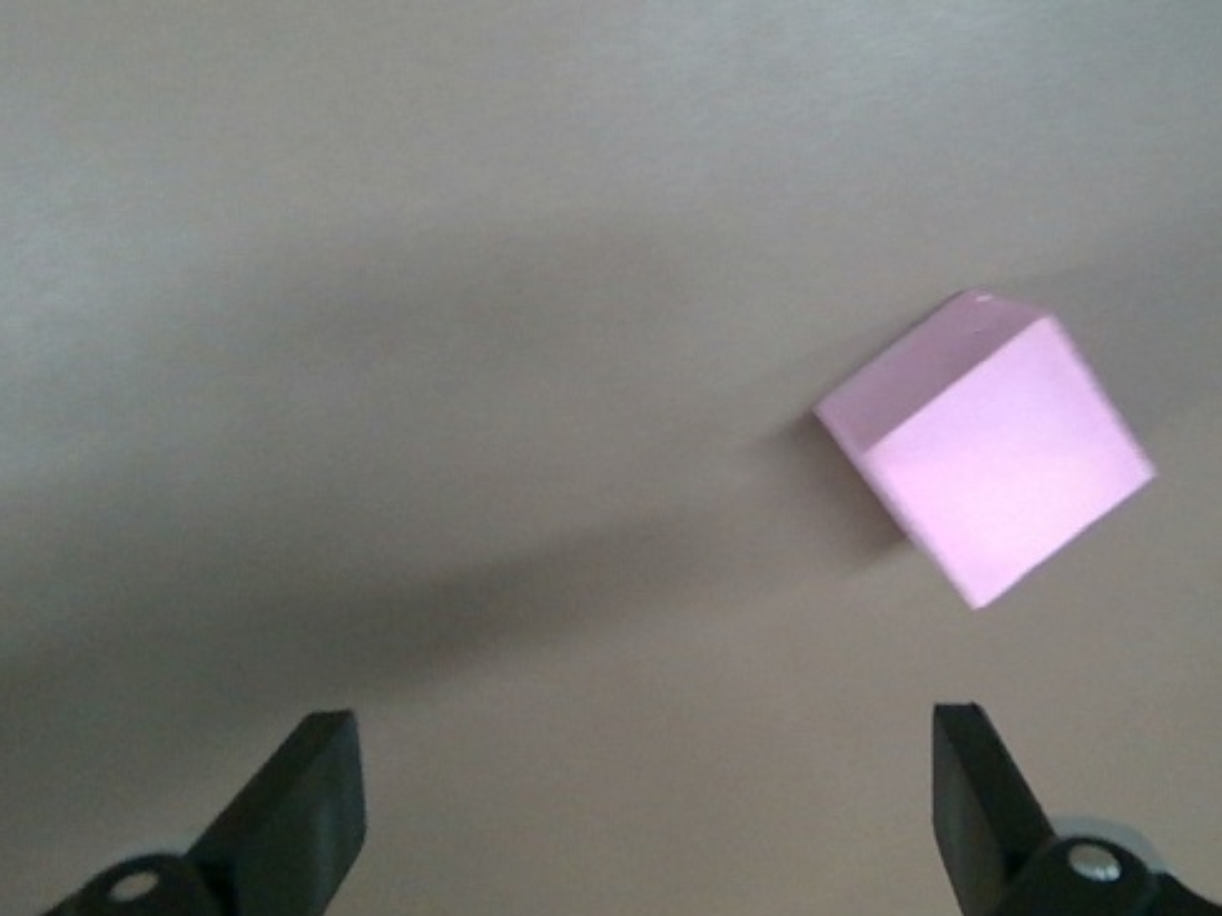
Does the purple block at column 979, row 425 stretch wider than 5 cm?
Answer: Yes
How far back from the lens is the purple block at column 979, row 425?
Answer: 10.5 in
